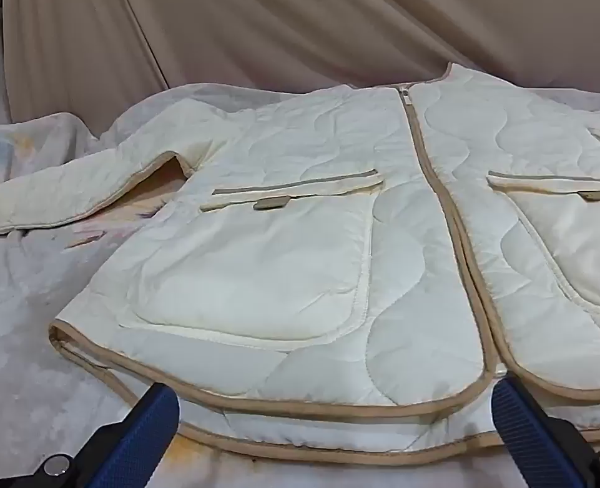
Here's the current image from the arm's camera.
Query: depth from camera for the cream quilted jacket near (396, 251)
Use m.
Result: approximately 0.216 m
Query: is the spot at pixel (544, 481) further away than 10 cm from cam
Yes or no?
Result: no
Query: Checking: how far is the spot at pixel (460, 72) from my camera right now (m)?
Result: approximately 0.514 m
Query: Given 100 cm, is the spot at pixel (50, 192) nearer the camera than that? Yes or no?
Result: yes
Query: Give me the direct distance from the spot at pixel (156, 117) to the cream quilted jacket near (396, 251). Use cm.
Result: approximately 44.7 cm
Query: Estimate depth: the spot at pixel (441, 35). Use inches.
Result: approximately 21.7 in
